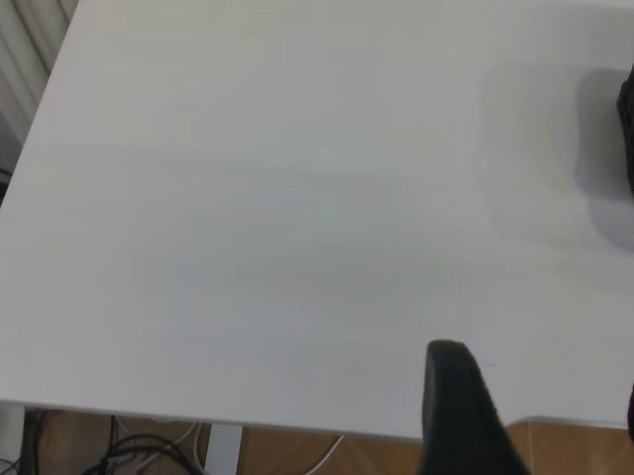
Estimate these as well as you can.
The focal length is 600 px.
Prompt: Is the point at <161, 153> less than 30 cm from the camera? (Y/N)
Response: N

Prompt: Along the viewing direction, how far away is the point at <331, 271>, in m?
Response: 0.518 m

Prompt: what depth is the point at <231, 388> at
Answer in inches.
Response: 18.6 in

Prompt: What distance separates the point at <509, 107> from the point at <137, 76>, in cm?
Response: 36.8 cm

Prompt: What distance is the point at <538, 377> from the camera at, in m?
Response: 0.483 m

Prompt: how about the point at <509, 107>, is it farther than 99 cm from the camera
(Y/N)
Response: N

